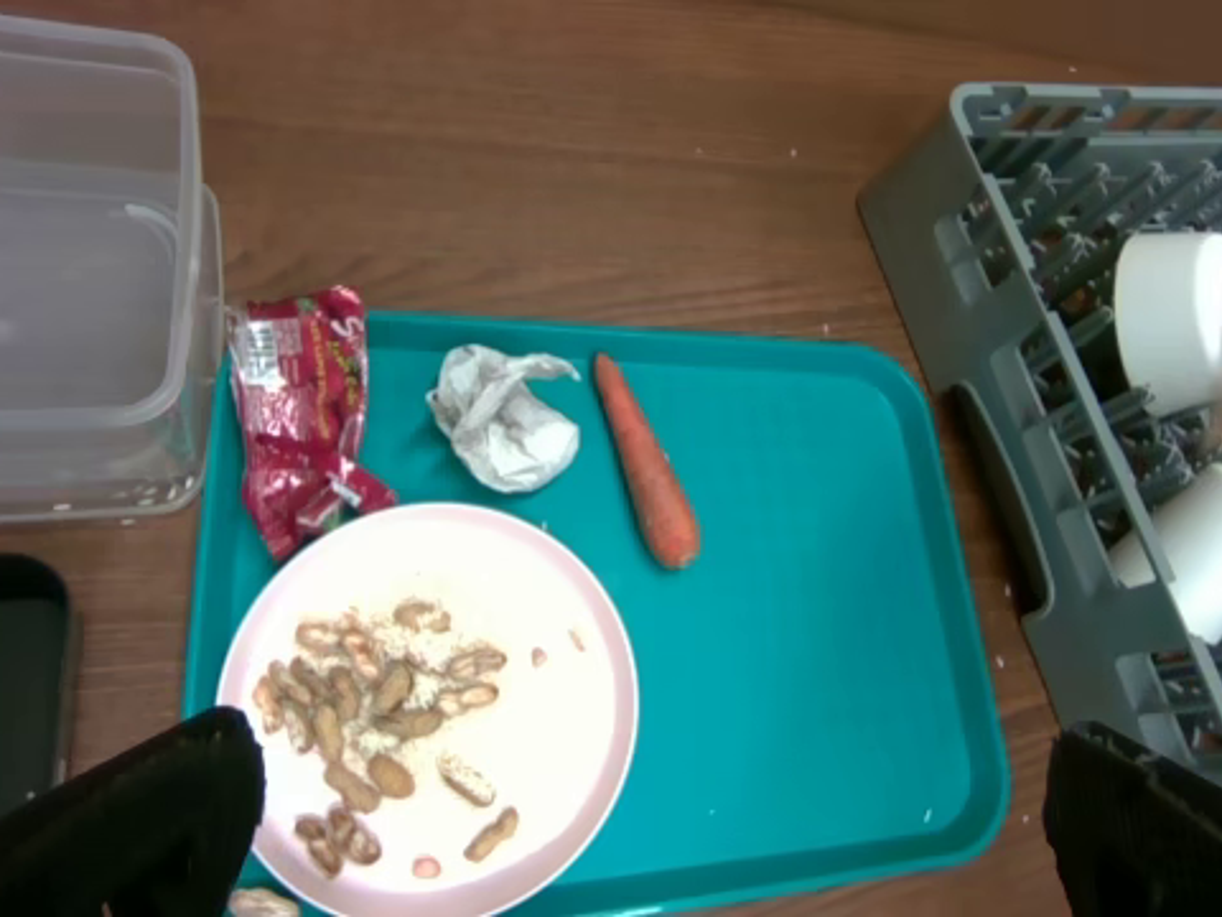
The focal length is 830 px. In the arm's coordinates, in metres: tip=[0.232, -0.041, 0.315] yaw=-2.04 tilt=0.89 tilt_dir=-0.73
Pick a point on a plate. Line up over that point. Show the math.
Plate: pixel (459, 556)
Where the gripper would land: (439, 787)
Offset right in the picture: about -0.001 m
Offset up in the picture: about 0.107 m
Picture right, in the arm's axes = (cos(yaw), sin(yaw)) = (cos(-2.04), sin(-2.04)) = (-0.452, -0.892)
Picture up, in the arm's axes = (-sin(yaw), cos(yaw)) = (0.892, -0.452)
Move = offset right * picture right + offset up * picture up = -0.001 * (-0.452, -0.892) + 0.107 * (0.892, -0.452) = (0.096, -0.047) m
New position = tip + move = (0.232, -0.041) + (0.096, -0.047) = (0.328, -0.088) m
Distance to move = sqrt(0.096^2 + (-0.047)^2) = 0.107 m
Lined up before moving (within 0.02 m)? 0.107 >= 0.02, so no
